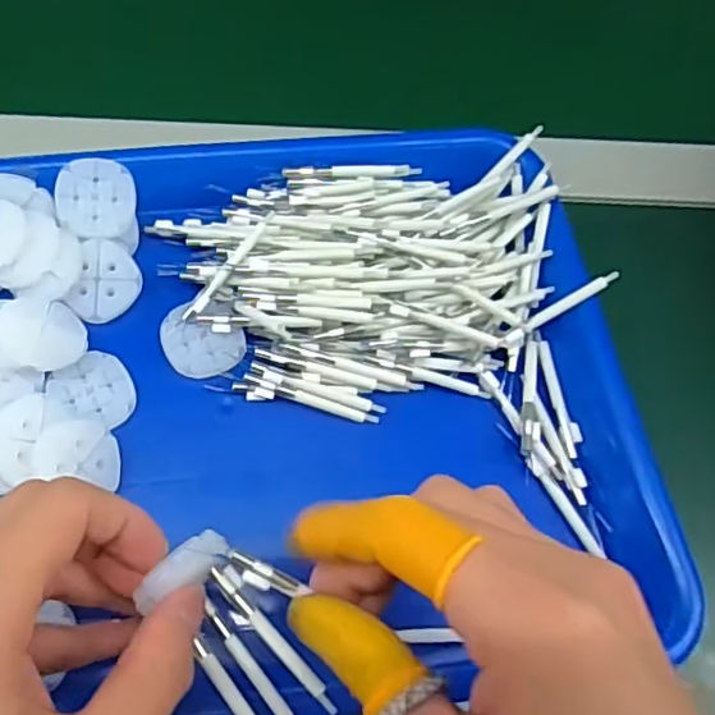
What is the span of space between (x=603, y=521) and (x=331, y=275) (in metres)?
0.152

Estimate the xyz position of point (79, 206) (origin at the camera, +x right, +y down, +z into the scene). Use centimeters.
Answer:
(-12.3, -6.8, 30.4)

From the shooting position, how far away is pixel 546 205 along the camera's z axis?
1.158 feet

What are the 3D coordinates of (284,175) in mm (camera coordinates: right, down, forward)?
(-35, -86, 338)

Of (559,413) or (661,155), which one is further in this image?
(661,155)

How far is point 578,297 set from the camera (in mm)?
340

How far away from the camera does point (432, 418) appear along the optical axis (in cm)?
32.2

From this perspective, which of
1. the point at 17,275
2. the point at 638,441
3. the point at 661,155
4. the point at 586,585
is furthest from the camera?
the point at 661,155

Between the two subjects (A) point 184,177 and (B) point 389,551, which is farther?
(A) point 184,177

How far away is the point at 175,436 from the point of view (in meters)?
0.291

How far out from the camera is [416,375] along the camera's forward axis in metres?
0.321

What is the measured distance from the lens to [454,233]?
34.6cm

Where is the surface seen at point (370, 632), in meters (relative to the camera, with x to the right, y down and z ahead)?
(0.003, 0.077, 0.205)

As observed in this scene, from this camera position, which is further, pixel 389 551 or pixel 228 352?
pixel 228 352

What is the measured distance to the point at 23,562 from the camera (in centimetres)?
16.6

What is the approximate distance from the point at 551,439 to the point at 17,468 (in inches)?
8.78

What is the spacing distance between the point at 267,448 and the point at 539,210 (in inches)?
6.64

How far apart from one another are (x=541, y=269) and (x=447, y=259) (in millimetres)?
49

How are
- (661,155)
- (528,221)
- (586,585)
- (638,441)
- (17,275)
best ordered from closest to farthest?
(586,585)
(17,275)
(638,441)
(528,221)
(661,155)

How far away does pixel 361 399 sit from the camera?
12.33 inches

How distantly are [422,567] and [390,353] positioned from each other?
0.145 m

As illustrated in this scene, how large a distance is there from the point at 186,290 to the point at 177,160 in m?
0.062

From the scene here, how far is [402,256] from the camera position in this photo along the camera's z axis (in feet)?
1.074
